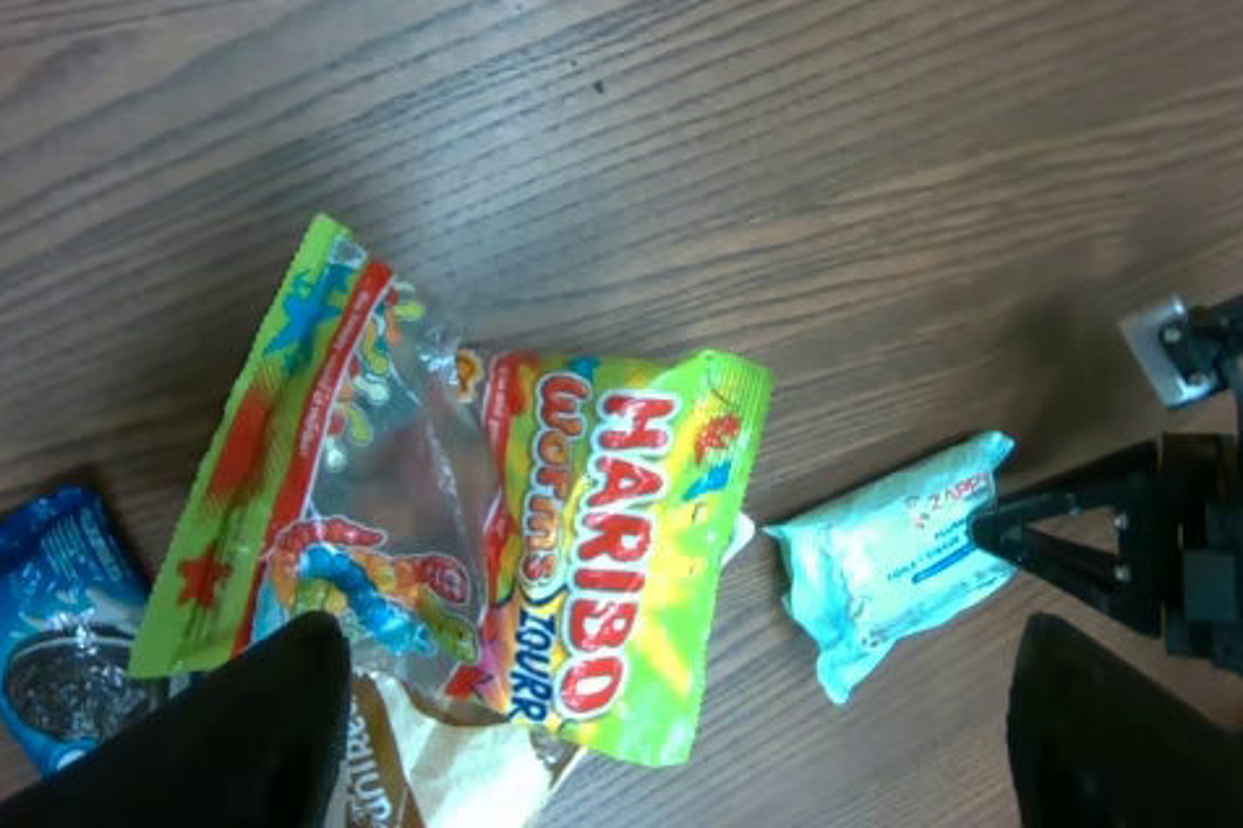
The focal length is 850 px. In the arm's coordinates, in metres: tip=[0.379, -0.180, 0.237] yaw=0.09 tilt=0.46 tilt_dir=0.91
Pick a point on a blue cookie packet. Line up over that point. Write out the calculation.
Blue cookie packet: at (35, 591)
Spot straight below the gripper: (476, 397)
Offset right in the image ≈ -0.136 m
Offset up in the image ≈ -0.062 m
Image right, in the arm's axes = (cos(yaw), sin(yaw)) = (cos(0.09), sin(0.09)) = (0.996, 0.090)
Image up, in the arm's axes = (-sin(yaw), cos(yaw)) = (-0.090, 0.996)
Move = offset right · image right + offset up · image up = -0.136 · (0.996, 0.090) + (-0.062) · (-0.090, 0.996) = (-0.130, -0.074) m
Goal = tip + move = (0.379, -0.180) + (-0.130, -0.074) = (0.249, -0.254) m
Distance to move = √((-0.130)² + (-0.074)²) = 0.150 m
Lined up to begin with (within 0.02 m)? 0.150 ≥ 0.02, so no
